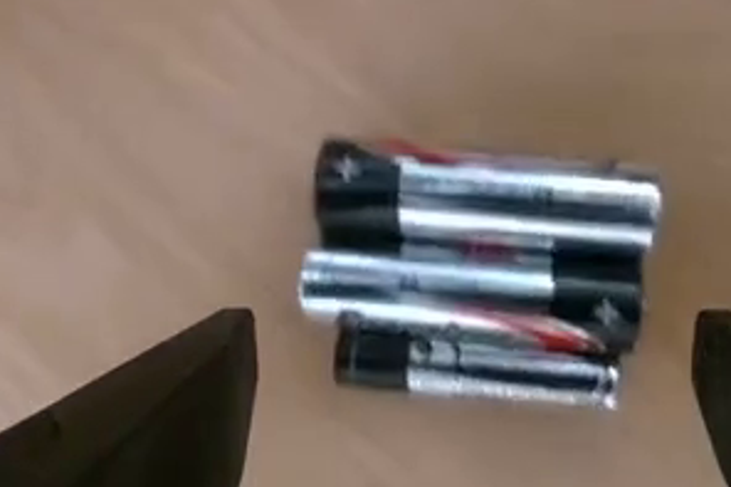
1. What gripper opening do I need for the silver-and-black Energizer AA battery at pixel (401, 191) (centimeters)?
1.2 cm.
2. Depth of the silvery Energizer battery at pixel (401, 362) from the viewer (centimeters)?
11.6 cm.
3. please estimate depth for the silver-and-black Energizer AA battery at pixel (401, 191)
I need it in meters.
0.113 m.
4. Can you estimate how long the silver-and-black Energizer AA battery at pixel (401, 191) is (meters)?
0.048 m.
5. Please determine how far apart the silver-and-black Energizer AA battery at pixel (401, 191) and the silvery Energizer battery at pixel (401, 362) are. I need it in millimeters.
25 mm.
